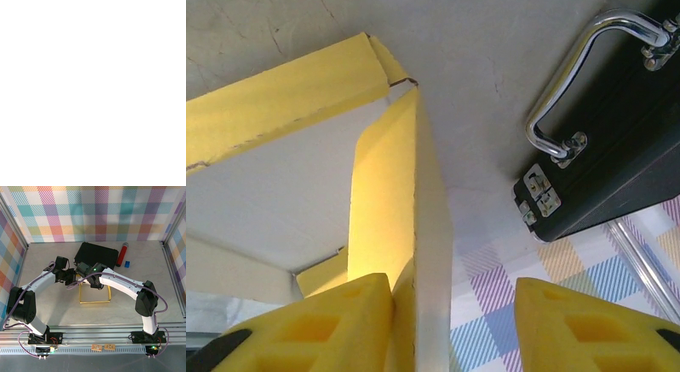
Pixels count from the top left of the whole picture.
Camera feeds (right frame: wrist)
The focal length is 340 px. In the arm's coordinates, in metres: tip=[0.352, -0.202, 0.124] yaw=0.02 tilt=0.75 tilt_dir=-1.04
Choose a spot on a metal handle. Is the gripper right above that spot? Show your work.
Metal handle: pixel (575, 73)
Going straight down, the gripper lands at: (346, 52)
Gap right in the image ≈ 0.116 m
Gap up in the image ≈ -0.047 m
Image right, in the arm's axes = (cos(yaw), sin(yaw)) = (cos(0.02), sin(0.02)) = (1.000, 0.020)
Image up, in the arm's axes = (-sin(yaw), cos(yaw)) = (-0.020, 1.000)
Move = gap right × image right + gap up × image up = 0.116 × (1.000, 0.020) + (-0.047) × (-0.020, 1.000) = (0.117, -0.045) m
Target = tip + move = (0.352, -0.202) + (0.117, -0.045) = (0.469, -0.247) m
Length of the move = √(0.117² + (-0.045)²) = 0.125 m
Lined up (within 0.02 m)? 0.125 ≥ 0.02, so no
